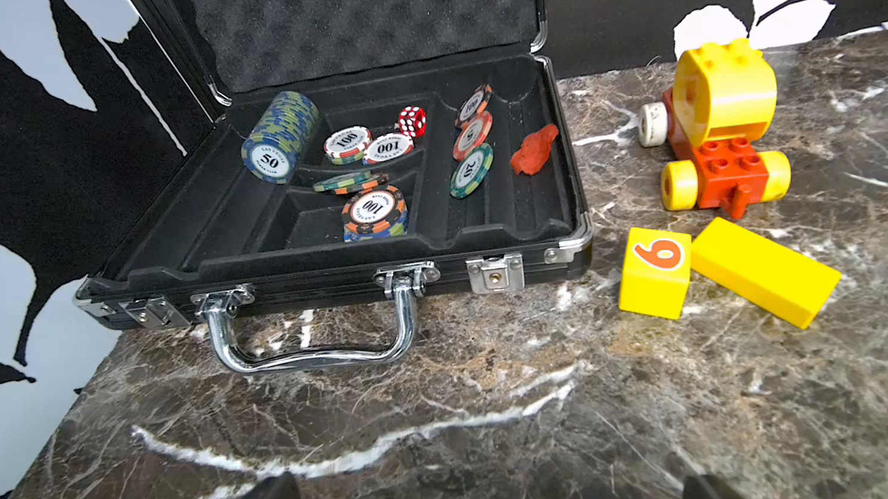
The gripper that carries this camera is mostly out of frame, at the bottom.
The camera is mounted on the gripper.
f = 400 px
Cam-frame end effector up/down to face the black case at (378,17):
up
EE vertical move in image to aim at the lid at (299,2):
up
